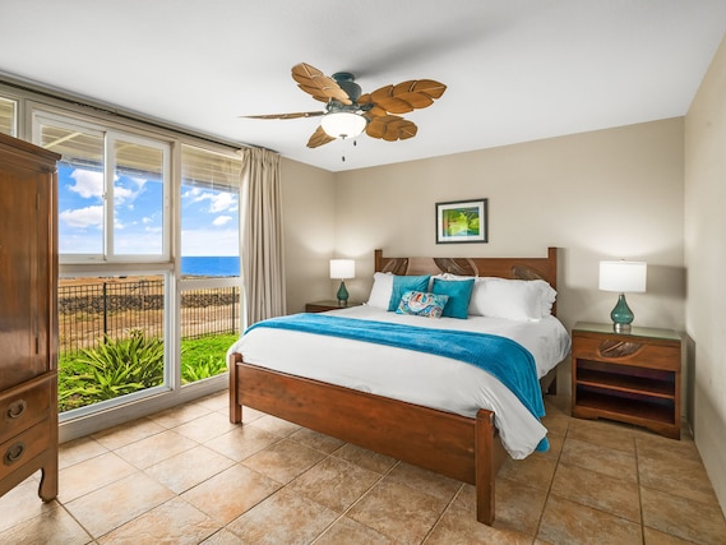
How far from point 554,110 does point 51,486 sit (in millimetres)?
4138

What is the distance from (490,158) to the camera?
4122mm

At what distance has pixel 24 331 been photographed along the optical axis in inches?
75.5

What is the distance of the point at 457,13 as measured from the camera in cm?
189

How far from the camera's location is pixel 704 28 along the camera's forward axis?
6.68 ft

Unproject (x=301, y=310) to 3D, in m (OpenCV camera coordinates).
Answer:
(-0.76, 0.47, 4.80)

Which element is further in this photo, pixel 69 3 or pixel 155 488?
pixel 155 488

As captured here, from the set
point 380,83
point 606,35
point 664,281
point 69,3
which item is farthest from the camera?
point 664,281

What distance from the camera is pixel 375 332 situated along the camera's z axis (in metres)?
2.60

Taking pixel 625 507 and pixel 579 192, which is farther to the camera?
pixel 579 192

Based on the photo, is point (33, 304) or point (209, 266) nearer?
point (33, 304)

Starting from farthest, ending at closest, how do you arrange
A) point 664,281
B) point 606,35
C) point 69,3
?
point 664,281 > point 606,35 > point 69,3

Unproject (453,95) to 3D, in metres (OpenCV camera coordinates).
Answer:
(0.64, -1.26, 2.82)

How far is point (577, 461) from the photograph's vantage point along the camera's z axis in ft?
8.34

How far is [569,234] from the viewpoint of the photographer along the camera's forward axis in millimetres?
3741

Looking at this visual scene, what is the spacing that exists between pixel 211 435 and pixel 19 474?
3.81 ft

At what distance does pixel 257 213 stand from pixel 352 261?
1.34 meters

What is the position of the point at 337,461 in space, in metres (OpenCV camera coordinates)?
(-0.17, 1.22, 2.53)

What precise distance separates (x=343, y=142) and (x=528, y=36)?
2128mm

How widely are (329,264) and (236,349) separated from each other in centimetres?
221

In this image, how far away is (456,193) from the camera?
4.35 meters

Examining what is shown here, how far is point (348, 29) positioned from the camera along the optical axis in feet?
6.58

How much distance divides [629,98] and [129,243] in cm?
402
